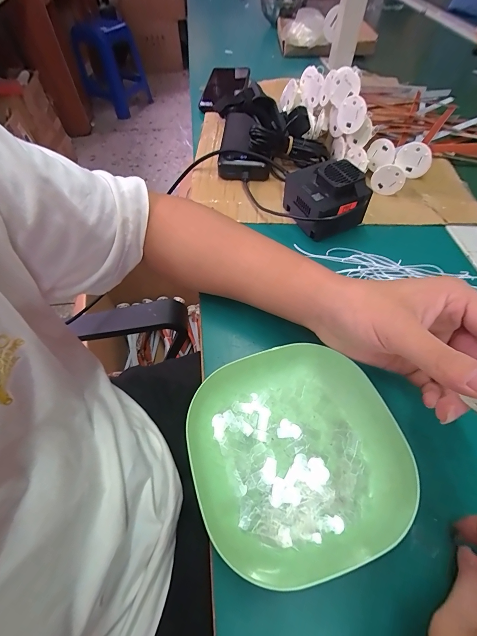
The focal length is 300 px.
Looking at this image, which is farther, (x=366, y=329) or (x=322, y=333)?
(x=322, y=333)

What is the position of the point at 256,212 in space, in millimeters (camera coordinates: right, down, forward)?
(23, -137, 386)

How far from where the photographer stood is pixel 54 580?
24.4 centimetres

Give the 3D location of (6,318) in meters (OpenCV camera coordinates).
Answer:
(-0.172, 0.000, 0.220)

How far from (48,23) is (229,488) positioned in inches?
100.46

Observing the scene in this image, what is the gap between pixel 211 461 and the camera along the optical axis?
22.0 centimetres

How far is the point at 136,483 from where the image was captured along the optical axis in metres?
0.343

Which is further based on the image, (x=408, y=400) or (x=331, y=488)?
(x=408, y=400)

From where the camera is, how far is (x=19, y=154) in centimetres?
21.1

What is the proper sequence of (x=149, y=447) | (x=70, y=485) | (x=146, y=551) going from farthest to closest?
(x=149, y=447) > (x=146, y=551) > (x=70, y=485)

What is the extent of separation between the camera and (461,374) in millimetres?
147

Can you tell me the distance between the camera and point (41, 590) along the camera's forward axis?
0.763 ft

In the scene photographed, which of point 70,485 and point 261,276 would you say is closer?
point 261,276

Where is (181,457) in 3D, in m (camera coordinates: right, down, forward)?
(-0.076, 0.184, 0.393)

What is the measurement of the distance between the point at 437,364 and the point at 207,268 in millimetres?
191

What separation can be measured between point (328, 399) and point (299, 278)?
104 mm

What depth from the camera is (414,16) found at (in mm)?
1025

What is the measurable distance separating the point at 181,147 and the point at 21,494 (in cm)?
220.7

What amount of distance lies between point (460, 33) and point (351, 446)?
1318mm

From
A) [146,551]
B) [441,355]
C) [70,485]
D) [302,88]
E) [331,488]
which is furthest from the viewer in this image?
[302,88]

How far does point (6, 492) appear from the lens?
22.7 cm

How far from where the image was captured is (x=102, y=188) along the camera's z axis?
268 mm

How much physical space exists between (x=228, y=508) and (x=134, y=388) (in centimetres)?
27.8
